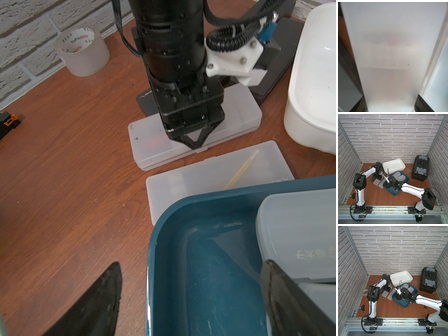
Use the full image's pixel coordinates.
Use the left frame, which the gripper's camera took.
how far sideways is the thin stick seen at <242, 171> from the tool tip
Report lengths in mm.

Right by 68 mm

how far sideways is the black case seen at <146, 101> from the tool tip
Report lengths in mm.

Left by 88 mm

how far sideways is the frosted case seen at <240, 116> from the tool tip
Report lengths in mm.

Right by 70 mm

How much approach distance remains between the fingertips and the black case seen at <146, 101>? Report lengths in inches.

11.5 in

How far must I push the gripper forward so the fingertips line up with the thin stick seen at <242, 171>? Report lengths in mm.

177 mm

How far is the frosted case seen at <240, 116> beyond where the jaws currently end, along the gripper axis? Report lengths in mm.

233 mm

